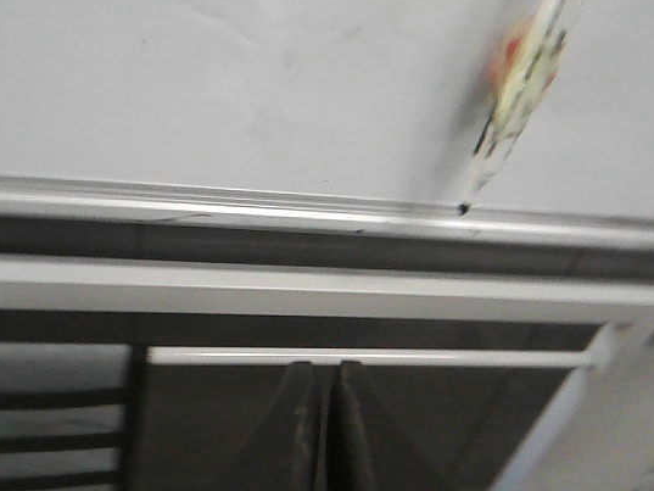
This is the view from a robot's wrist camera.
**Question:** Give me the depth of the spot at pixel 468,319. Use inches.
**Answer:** around 14.4 in

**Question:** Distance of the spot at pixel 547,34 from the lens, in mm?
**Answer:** around 245 mm

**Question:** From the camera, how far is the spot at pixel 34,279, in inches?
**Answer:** around 11.4 in

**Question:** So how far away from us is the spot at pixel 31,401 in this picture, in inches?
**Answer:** around 13.5 in

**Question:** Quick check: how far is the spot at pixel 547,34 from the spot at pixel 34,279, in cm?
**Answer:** around 25.4 cm

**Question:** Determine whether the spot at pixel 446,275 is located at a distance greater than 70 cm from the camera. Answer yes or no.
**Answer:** no

